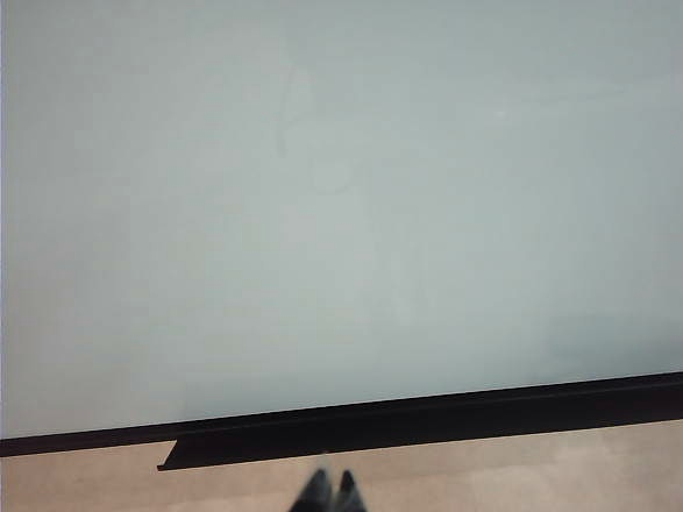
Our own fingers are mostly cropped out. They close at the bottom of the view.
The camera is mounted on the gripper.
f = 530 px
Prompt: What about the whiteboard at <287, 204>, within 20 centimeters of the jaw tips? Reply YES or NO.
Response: NO

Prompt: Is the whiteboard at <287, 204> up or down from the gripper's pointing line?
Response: down

